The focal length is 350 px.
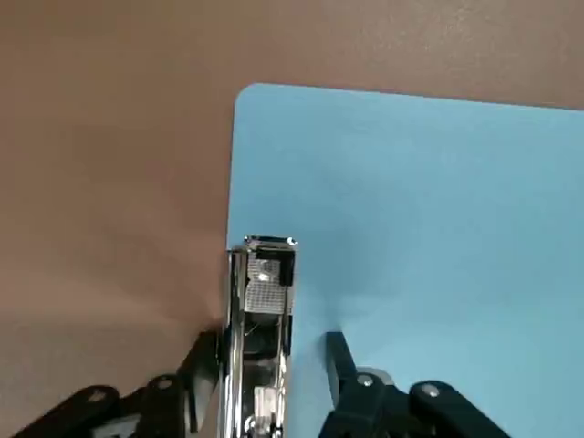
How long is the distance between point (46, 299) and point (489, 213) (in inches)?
7.46

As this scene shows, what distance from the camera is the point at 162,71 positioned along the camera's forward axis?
137mm

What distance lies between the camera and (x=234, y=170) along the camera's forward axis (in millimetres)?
143

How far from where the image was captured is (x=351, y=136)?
0.144 meters

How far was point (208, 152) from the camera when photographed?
140 mm

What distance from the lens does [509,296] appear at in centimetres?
15.2

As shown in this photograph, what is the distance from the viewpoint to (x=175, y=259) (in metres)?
0.145

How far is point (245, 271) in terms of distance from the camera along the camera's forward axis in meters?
0.142

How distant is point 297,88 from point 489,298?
0.120 metres

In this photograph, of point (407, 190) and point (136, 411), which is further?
point (407, 190)

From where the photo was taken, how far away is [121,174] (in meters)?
0.141

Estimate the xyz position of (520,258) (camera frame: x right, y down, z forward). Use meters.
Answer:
(0.098, 0.016, 0.150)

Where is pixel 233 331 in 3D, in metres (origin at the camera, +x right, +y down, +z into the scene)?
(-0.024, 0.045, 0.143)

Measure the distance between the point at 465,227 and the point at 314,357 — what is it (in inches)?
3.38

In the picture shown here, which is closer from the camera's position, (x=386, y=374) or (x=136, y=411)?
(x=136, y=411)

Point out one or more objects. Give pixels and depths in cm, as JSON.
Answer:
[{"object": "silver clip", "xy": [261, 301], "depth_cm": 14.3}]

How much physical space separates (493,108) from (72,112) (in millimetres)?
168
